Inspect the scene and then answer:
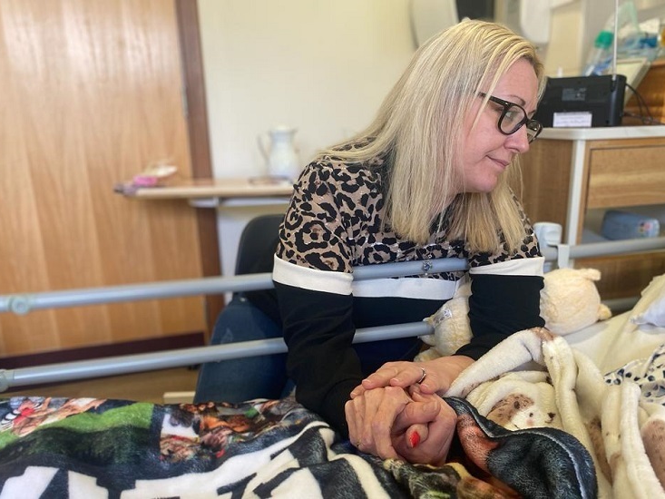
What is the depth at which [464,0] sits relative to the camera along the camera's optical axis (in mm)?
1753

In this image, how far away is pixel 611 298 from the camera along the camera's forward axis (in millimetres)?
1274

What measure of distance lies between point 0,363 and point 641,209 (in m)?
2.37

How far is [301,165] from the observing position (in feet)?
6.76

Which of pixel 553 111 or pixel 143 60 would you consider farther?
pixel 143 60

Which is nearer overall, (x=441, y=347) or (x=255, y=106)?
(x=441, y=347)

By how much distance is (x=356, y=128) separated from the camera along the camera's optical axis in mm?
2175

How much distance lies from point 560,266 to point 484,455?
1.93 feet

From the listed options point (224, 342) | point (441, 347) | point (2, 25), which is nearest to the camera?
point (441, 347)

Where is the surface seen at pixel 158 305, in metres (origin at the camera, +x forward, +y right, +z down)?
(2.17, -0.74, 0.24)

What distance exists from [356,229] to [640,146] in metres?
0.79

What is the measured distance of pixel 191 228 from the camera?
2.12 m

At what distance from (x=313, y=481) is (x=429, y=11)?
1.78 meters

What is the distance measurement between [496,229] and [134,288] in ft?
1.98

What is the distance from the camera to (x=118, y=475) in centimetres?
60

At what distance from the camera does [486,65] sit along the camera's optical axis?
75 cm

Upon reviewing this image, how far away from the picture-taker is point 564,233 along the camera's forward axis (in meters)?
1.21

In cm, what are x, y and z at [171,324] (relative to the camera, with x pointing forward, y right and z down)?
(221, -69, 32)

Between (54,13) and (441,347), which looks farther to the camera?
(54,13)

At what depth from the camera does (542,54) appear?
1871 mm

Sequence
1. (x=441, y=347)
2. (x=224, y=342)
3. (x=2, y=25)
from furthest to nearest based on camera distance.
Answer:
(x=2, y=25) > (x=224, y=342) > (x=441, y=347)

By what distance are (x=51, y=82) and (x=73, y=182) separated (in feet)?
1.21

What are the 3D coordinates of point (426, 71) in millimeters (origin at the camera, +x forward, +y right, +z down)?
(780, 144, -273)
